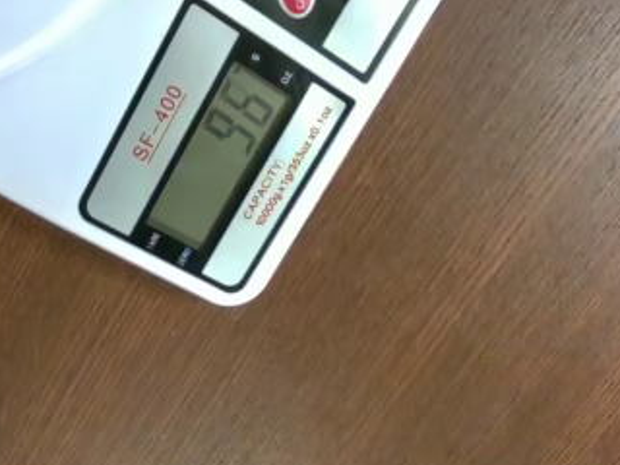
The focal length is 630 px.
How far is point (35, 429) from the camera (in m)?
0.224
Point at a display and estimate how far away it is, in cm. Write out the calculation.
Location: (250, 103)
Endpoints: (172, 234), (264, 79)
Size in the image = sqrt((264 - 172)^2 + (234 - 79)^2) = 180 px
True size: about 5.1 cm
Depth = focal length * true size / size in the image = 630 * 5.1 / 180 = 17.9 cm
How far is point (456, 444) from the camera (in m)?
0.235
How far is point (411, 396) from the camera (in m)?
0.229
